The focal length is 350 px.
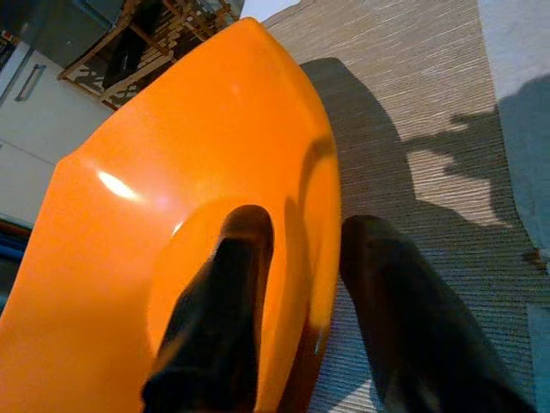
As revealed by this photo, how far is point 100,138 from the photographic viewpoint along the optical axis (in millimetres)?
239

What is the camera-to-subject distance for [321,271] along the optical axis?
7.7 cm

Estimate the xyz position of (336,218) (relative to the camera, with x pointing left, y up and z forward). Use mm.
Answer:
(-14, -3, 84)

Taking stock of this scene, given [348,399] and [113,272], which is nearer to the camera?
[348,399]

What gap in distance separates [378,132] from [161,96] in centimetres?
13.5

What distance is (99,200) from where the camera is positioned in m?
0.24

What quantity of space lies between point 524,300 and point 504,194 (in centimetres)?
3.2

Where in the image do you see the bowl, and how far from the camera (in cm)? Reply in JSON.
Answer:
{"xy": [162, 173], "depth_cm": 23.3}

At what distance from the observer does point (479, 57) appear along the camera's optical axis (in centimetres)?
13.2

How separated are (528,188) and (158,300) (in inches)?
7.88

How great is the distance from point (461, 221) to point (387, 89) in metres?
0.07

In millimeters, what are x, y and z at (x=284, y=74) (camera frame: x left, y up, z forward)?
(-3, 44, 120)

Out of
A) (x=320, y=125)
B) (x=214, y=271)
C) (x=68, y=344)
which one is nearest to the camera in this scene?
(x=214, y=271)

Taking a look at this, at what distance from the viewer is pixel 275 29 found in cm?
23.0

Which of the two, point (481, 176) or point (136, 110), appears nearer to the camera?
point (481, 176)

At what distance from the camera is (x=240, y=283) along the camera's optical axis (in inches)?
2.58

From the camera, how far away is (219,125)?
19.8cm

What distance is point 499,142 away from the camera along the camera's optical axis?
0.12m
